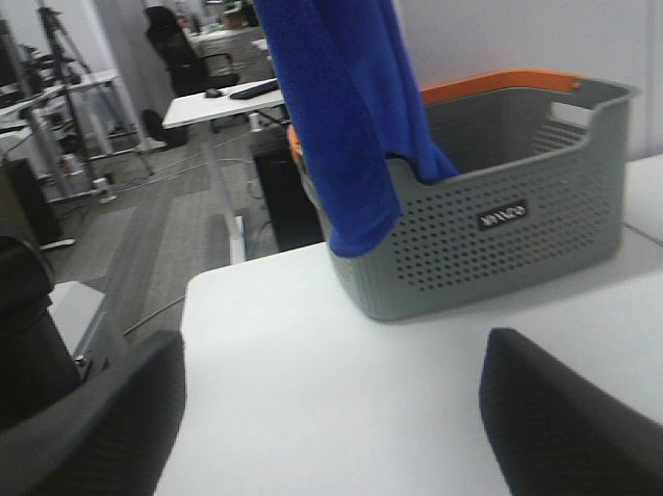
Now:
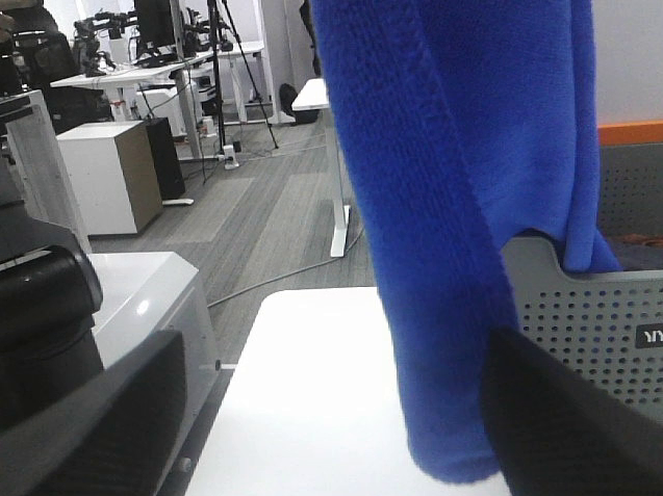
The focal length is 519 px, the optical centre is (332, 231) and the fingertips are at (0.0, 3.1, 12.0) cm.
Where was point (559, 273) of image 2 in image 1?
[416, 184]
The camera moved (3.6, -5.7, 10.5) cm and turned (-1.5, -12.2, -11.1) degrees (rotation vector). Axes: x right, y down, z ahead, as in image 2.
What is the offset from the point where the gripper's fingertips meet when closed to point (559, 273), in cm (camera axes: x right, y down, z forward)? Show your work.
Same point in image 1: (416, 184)
Lens distortion: small
Without the rotation = (416, 184) rotated by (1.5, 12.2, 11.1) degrees = (545, 196)
Disparity in y = 196 − 273 = -77 px
Pixels from centre = 196 − 231 = -35 px
Depth = (focal length × move down − pixels from centre × move ahead) / disparity = (519 × (-5.7) − (-35) × 10.5) / (-77) = (-2958.3 − (-367.5)) / (-77) = -2590.8 / (-77) = 33.6 cm
Right of the camera = (x − centre x) × depth / focal length = (559 − 332) × 33.6 / 519 = 14.7 cm
Down from the camera = (y − centre y) × depth / focal length = (273 − 231) × 33.6 / 519 = 2.7 cm
Offset = (right, down, depth) − fingertips = (14.7, 2.7, 33.6) − (0.0, 3.1, 12.0) = (14.7, -0.4, 21.6) cm
Between the fingers? no
